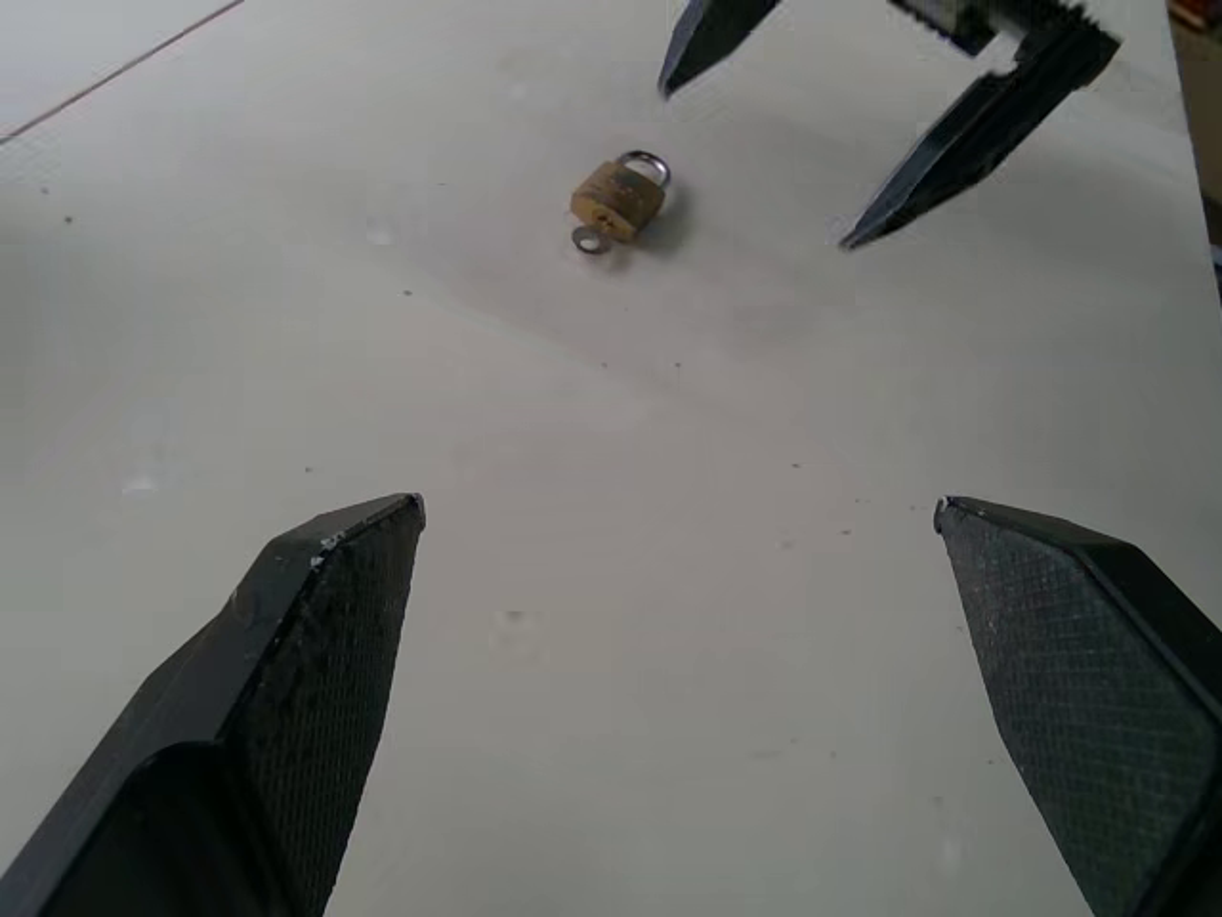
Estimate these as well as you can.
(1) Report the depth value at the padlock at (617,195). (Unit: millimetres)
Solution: The padlock at (617,195) lies at roughly 229 mm from the camera.
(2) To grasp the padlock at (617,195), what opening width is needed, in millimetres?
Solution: The padlock at (617,195) is approximately 23 mm in width.
